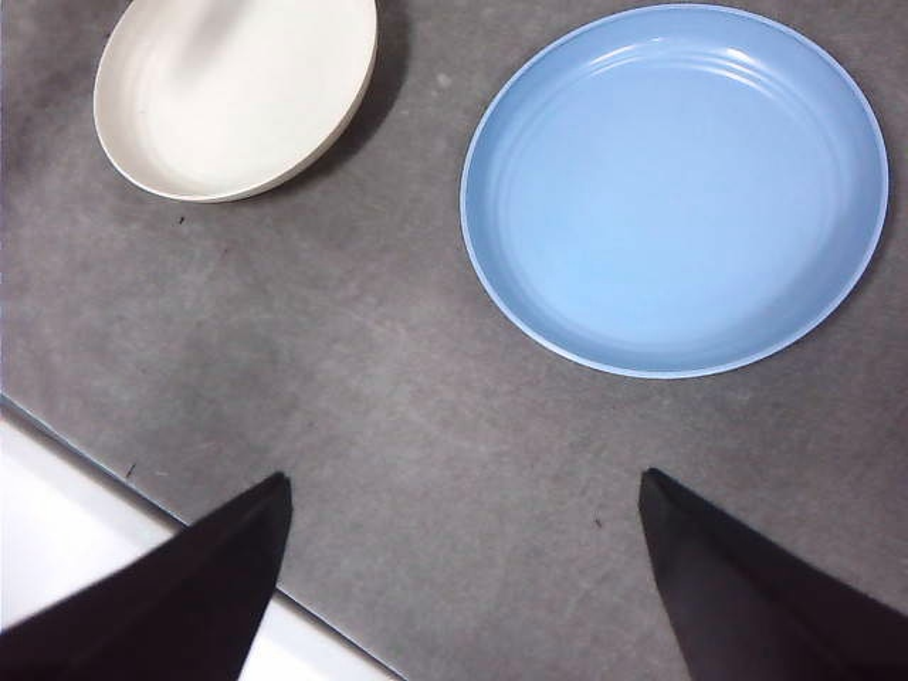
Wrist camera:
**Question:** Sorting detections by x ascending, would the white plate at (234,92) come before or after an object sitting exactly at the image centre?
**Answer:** Before

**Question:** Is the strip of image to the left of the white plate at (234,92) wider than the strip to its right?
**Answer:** No

